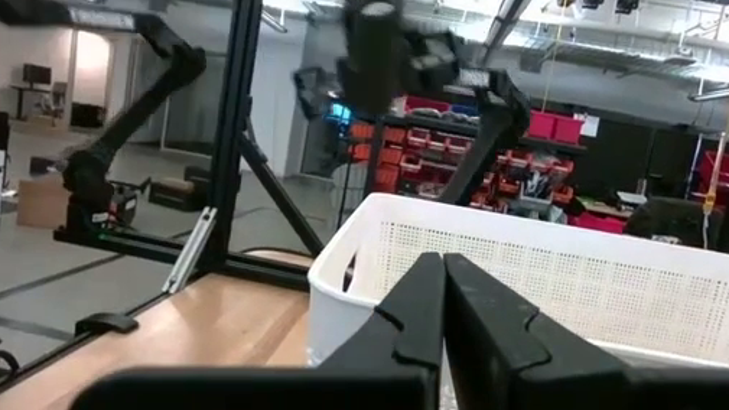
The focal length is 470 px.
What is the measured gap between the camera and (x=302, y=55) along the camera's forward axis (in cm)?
459.7

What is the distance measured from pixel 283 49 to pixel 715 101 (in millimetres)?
3904

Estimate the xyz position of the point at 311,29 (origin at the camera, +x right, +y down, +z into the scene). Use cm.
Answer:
(-51.6, -172.0, 456.5)

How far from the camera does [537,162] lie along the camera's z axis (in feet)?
6.770

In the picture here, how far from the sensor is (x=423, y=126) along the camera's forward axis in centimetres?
225.1

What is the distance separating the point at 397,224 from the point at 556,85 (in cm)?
403.5

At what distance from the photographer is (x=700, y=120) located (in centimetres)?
370.4

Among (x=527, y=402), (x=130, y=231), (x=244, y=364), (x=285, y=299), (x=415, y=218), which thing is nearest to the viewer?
(x=527, y=402)

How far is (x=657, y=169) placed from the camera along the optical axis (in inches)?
142.18

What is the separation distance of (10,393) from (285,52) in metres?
4.528

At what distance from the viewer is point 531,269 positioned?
42.8 cm

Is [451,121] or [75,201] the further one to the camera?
[451,121]

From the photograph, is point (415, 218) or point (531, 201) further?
point (531, 201)

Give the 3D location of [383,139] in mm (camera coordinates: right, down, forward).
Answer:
(103, -346, 2449)

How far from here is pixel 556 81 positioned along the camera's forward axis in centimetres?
396.6

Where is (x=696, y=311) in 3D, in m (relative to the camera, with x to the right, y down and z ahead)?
(0.306, 0.098, 0.413)

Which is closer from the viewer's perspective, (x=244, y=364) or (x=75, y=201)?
(x=244, y=364)

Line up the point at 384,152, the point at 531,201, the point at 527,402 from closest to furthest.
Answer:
the point at 527,402 < the point at 531,201 < the point at 384,152

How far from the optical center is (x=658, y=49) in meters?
3.654

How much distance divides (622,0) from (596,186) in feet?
4.912

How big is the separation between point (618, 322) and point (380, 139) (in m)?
2.072

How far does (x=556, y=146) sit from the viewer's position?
2042mm

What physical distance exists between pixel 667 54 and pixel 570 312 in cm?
414.7
